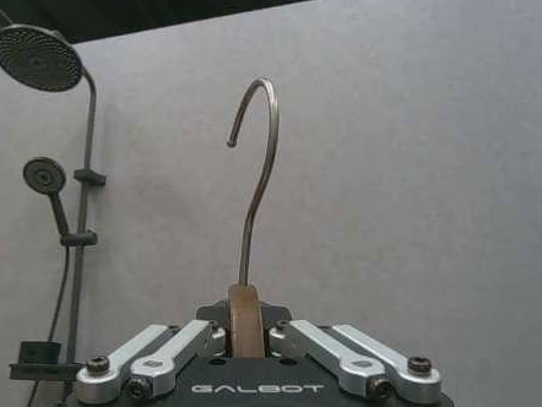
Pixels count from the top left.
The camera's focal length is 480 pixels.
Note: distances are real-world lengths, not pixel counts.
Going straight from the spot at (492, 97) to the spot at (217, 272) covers 0.8 m.
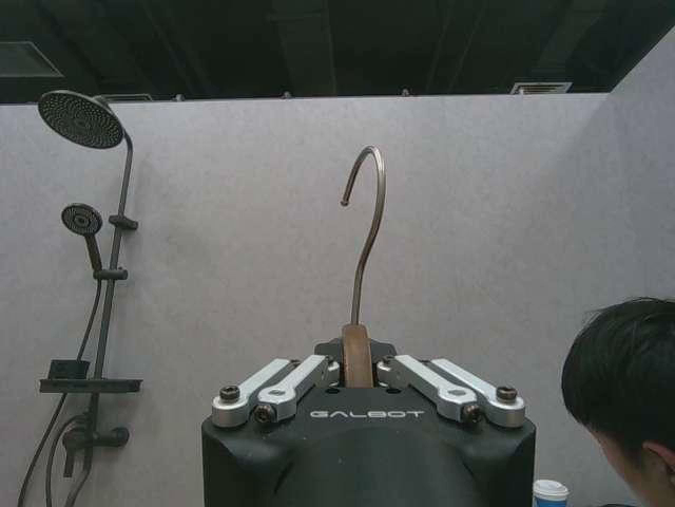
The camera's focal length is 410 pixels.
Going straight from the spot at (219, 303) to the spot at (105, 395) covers 0.5 m.
